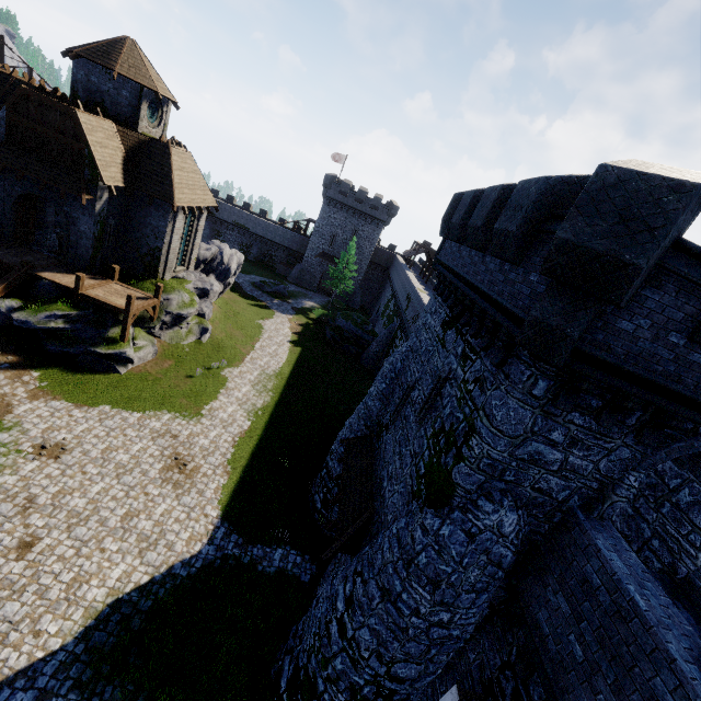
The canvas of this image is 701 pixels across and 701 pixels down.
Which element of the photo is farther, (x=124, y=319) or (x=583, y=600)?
(x=124, y=319)

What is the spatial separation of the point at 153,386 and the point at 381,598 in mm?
18904

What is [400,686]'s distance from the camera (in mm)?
9008

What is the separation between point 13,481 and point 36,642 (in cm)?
643

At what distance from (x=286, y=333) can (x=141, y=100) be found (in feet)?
71.7

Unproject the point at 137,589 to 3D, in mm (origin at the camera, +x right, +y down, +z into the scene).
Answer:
(-7636, 8578, 12562)

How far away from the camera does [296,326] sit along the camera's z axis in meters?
40.8

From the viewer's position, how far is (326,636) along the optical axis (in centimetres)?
999

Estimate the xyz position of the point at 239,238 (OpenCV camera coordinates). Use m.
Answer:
(-18.79, -18.98, 59.25)

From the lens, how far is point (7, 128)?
1988 cm

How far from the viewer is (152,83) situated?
2286 centimetres

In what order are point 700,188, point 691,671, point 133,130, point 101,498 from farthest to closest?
point 133,130 > point 101,498 > point 691,671 > point 700,188

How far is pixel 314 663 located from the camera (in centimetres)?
1009

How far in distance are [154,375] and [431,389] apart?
1915cm

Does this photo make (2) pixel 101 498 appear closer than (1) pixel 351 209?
Yes

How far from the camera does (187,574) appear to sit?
1367cm

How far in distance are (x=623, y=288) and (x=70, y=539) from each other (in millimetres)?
18216

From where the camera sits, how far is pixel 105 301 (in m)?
20.7

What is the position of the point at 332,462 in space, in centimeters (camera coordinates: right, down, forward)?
(-95, 587, 1833)

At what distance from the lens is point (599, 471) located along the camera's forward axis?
772cm

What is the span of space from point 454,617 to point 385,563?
1952 millimetres

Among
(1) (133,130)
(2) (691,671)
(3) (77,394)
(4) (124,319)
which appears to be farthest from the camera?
(1) (133,130)
